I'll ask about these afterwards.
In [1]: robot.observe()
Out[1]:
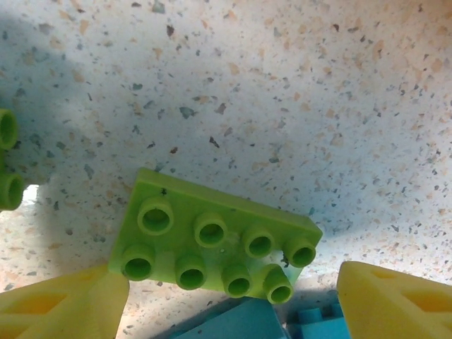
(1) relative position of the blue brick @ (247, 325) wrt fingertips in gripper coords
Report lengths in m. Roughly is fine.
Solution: right: 0.01; down: 0.02; back: 0.01
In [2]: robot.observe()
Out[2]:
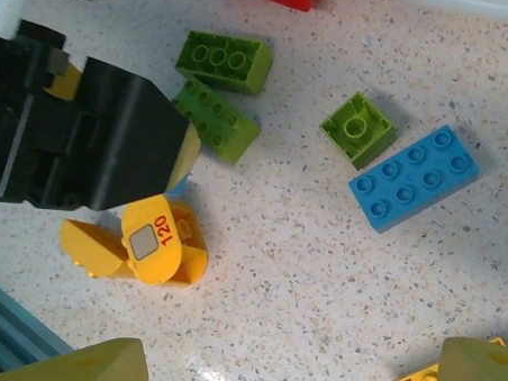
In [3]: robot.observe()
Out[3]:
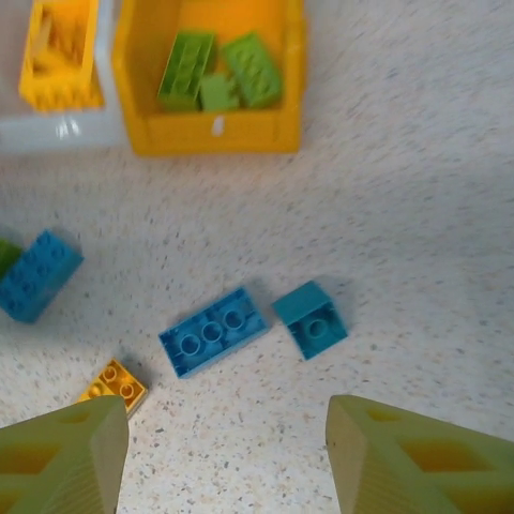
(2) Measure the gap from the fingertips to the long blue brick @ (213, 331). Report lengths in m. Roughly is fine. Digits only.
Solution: 0.18
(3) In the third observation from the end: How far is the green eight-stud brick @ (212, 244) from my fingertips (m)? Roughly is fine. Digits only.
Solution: 0.02
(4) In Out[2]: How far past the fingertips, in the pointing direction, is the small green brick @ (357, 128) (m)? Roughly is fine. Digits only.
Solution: 0.19
